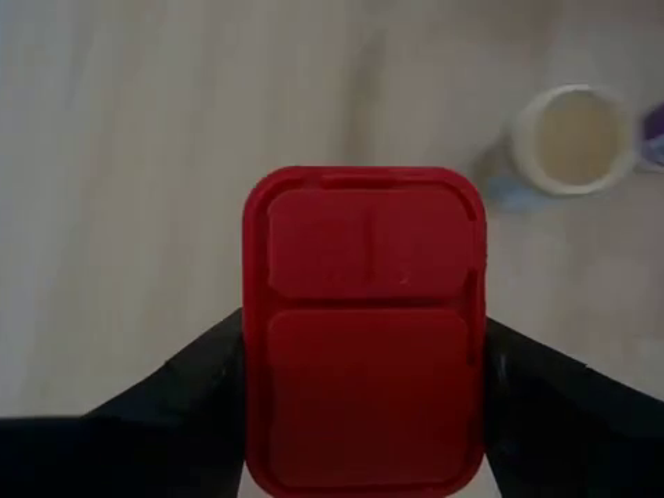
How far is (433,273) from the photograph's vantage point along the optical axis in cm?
8.5

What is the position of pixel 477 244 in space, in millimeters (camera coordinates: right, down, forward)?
(28, -1, 87)

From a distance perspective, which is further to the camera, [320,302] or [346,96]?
[346,96]

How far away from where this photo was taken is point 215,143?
360mm

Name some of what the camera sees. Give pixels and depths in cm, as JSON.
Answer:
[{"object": "red lid", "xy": [256, 347], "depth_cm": 8.6}]

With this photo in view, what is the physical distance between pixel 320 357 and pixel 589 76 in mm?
342

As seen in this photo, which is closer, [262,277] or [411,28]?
[262,277]

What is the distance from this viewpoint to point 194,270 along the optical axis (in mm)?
361

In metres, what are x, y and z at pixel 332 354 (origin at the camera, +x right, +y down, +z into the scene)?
(0.000, 0.020, 0.085)

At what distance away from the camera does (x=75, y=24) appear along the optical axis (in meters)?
0.369

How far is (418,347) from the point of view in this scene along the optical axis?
85mm

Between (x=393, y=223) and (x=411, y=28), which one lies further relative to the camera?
(x=411, y=28)

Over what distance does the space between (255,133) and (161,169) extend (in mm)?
84

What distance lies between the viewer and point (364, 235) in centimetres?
8.5

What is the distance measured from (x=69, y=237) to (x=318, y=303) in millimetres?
361

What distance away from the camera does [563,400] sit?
0.067 metres

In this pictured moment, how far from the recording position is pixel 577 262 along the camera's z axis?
0.329 metres

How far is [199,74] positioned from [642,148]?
1.117 ft
